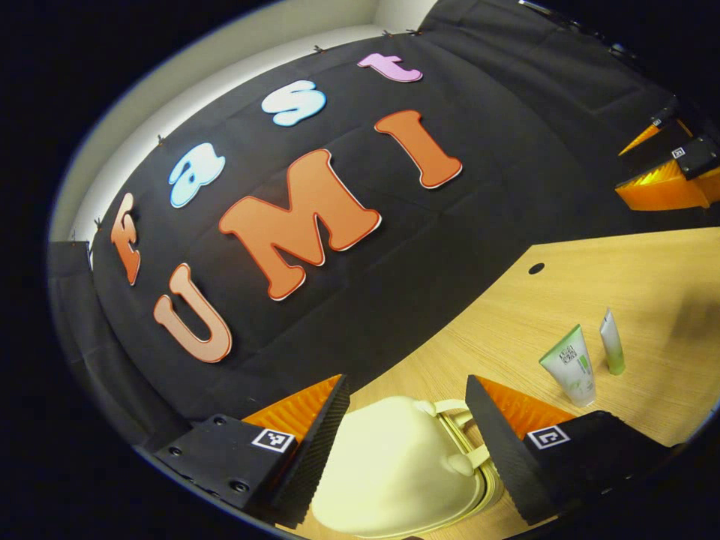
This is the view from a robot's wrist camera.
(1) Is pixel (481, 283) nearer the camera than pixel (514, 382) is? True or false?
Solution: false
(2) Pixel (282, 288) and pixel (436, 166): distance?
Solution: 613 millimetres
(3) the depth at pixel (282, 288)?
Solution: 640 millimetres
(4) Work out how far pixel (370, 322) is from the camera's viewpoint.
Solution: 669 millimetres
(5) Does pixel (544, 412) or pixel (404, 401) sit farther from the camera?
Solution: pixel (404, 401)
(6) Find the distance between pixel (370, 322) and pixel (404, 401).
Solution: 402 millimetres
